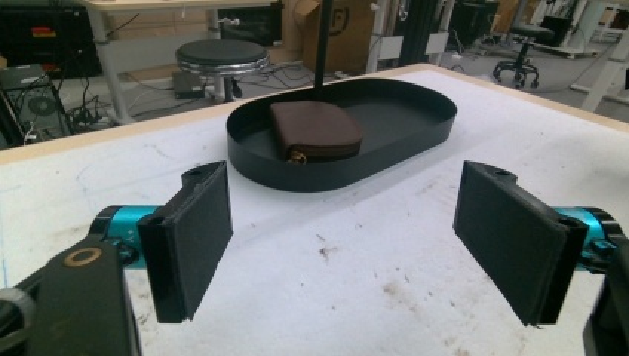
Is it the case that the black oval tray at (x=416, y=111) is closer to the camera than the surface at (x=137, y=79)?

Yes

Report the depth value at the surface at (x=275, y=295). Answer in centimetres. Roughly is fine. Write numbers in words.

Nineteen centimetres

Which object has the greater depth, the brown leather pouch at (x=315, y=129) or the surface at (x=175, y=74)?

The surface at (x=175, y=74)

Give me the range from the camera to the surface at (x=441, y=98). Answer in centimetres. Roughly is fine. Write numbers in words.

Forty-three centimetres

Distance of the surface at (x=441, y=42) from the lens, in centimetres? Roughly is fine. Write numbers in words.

Two hundred thirty-five centimetres

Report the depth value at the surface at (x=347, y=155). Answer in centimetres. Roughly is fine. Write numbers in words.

Thirty centimetres

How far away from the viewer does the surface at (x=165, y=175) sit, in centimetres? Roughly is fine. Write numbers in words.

Twenty-nine centimetres

